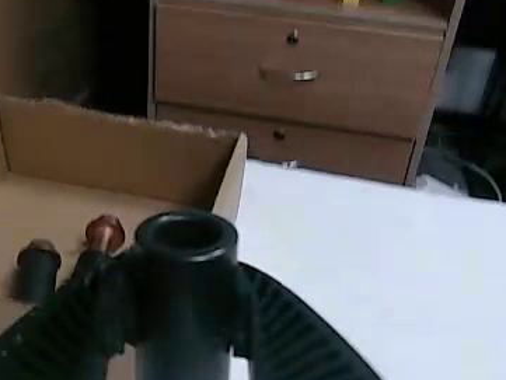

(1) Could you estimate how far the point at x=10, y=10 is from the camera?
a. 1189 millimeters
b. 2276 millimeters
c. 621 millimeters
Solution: a. 1189 millimeters
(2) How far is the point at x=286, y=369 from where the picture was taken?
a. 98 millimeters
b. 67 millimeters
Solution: a. 98 millimeters
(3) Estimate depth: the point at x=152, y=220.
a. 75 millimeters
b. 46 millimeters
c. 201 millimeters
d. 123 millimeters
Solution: d. 123 millimeters
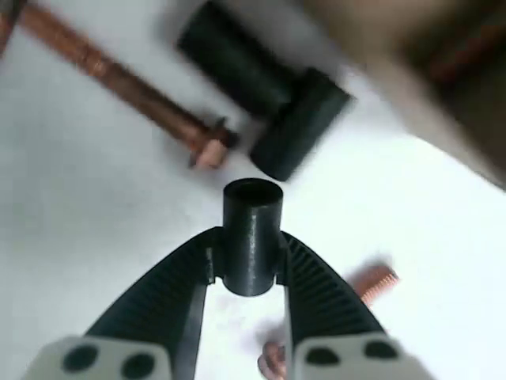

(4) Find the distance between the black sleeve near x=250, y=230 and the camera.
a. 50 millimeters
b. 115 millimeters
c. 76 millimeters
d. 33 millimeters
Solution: b. 115 millimeters
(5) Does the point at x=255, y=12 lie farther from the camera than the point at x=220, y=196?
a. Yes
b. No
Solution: b. No
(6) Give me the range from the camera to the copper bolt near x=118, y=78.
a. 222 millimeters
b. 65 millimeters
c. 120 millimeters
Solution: c. 120 millimeters
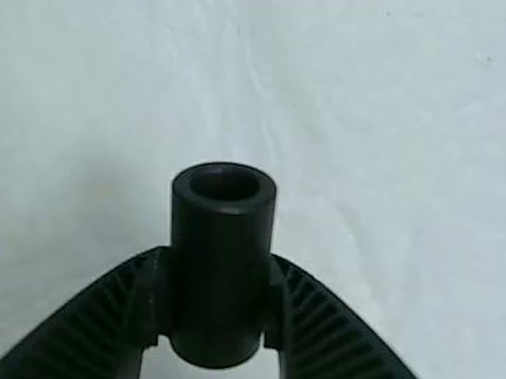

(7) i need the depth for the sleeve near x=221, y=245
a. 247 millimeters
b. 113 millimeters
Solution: b. 113 millimeters
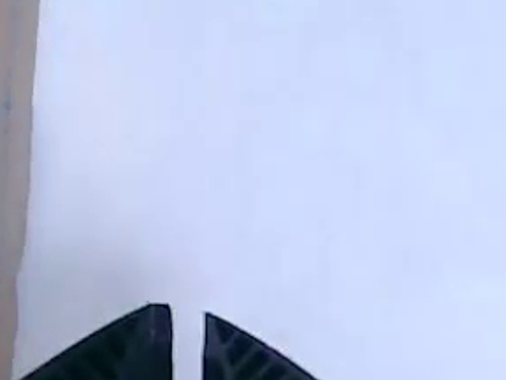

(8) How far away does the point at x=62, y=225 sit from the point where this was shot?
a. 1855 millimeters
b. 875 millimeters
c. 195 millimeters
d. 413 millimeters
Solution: c. 195 millimeters
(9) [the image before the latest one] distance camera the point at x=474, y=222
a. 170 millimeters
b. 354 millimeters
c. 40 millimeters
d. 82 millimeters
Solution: a. 170 millimeters
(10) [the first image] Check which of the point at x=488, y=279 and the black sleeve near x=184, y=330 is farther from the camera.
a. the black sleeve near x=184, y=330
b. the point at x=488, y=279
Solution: b. the point at x=488, y=279
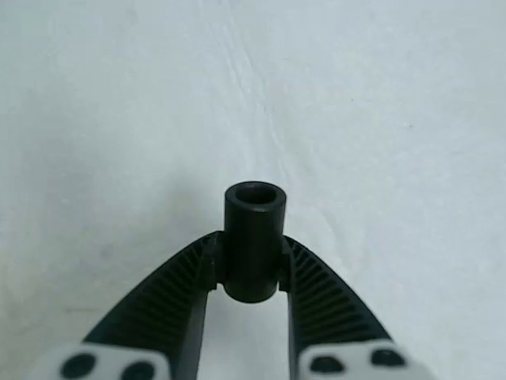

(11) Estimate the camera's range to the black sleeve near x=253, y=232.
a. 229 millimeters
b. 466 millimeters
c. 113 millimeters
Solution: c. 113 millimeters
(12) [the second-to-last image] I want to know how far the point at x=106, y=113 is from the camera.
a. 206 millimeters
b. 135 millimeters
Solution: a. 206 millimeters
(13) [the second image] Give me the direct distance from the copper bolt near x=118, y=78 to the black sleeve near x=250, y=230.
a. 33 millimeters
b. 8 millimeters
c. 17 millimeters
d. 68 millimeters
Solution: d. 68 millimeters
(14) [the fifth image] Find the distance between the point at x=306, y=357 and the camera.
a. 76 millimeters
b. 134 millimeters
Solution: a. 76 millimeters
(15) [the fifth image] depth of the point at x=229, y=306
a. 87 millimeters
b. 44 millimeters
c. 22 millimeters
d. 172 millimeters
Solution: d. 172 millimeters
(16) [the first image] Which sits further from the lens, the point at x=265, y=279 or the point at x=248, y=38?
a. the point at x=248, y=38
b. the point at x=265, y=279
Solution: a. the point at x=248, y=38
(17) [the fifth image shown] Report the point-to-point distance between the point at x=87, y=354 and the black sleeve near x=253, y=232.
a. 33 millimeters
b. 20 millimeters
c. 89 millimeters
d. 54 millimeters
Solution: d. 54 millimeters
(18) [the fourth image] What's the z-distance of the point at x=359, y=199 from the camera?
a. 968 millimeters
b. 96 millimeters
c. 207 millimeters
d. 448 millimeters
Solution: c. 207 millimeters
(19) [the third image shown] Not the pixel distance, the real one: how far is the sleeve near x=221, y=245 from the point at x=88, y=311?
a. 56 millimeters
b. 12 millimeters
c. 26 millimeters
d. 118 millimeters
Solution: c. 26 millimeters
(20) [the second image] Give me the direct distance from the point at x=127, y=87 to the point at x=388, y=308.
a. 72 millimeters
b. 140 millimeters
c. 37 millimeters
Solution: b. 140 millimeters
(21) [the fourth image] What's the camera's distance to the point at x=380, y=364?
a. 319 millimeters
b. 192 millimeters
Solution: b. 192 millimeters
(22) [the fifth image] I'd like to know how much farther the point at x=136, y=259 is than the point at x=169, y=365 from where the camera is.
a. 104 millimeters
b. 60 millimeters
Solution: a. 104 millimeters
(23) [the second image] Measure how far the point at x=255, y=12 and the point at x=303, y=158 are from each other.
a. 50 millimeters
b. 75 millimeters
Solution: a. 50 millimeters
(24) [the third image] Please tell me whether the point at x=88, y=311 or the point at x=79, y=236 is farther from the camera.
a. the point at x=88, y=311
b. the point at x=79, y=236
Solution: b. the point at x=79, y=236
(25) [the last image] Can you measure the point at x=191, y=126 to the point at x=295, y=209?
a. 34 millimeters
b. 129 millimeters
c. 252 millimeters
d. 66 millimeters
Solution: d. 66 millimeters
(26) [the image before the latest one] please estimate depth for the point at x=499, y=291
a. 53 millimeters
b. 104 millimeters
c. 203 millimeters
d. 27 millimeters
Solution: c. 203 millimeters
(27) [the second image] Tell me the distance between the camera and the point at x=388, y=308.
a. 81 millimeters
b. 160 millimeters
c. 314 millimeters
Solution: b. 160 millimeters
